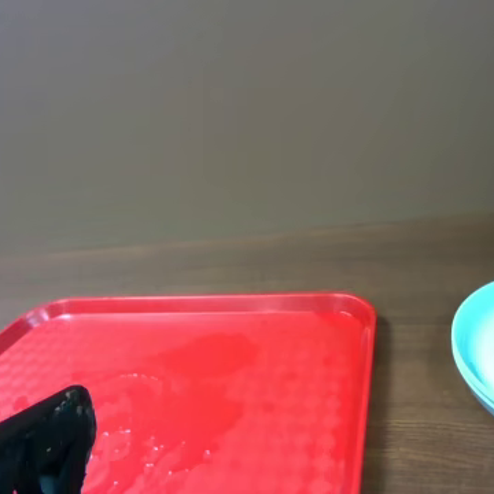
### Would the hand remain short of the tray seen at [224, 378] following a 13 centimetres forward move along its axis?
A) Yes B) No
A) Yes

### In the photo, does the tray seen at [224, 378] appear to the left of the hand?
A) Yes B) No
A) Yes

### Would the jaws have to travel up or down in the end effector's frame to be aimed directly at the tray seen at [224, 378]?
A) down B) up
A) down

